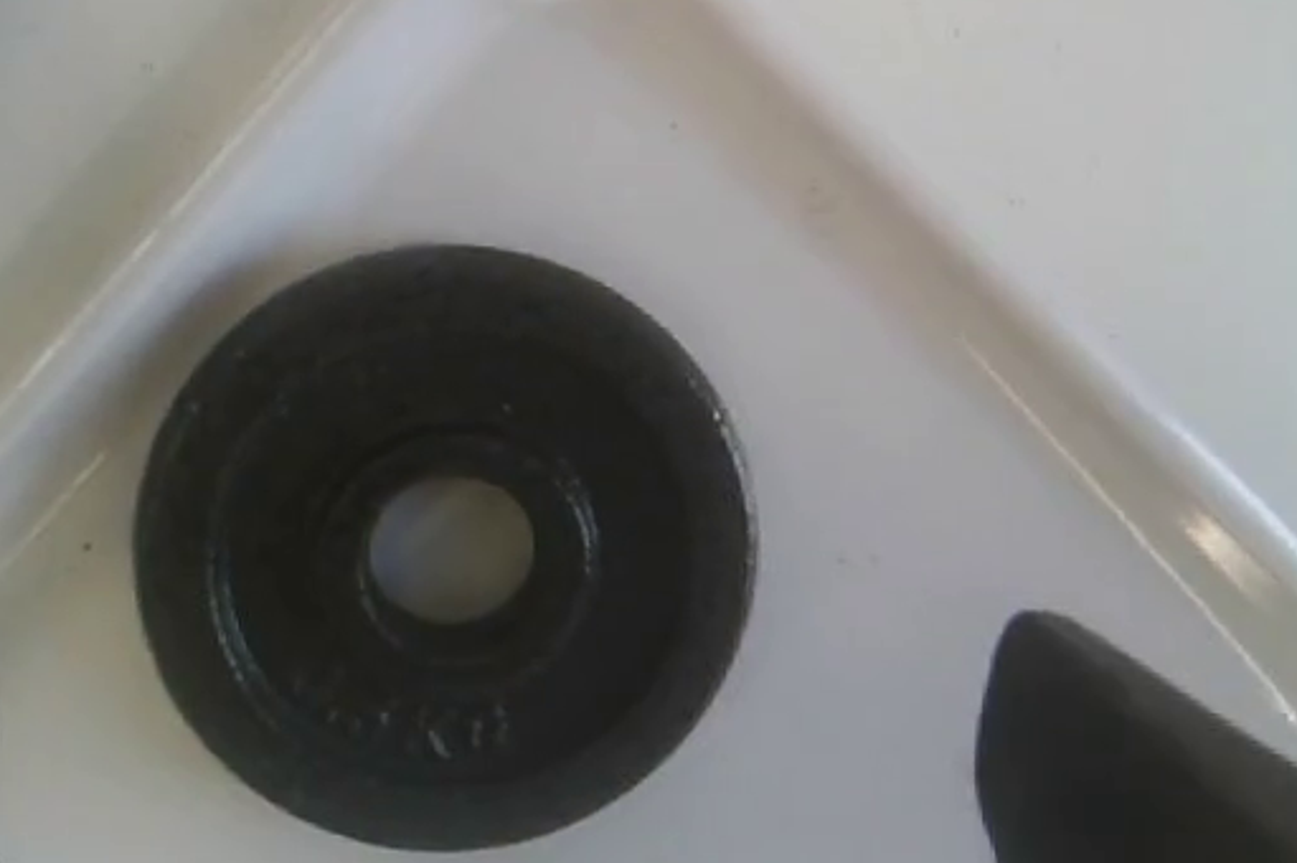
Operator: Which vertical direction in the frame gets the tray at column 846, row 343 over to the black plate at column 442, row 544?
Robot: Down.
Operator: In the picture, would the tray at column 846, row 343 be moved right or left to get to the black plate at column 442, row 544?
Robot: Left.
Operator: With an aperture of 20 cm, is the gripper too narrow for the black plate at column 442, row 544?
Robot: No.
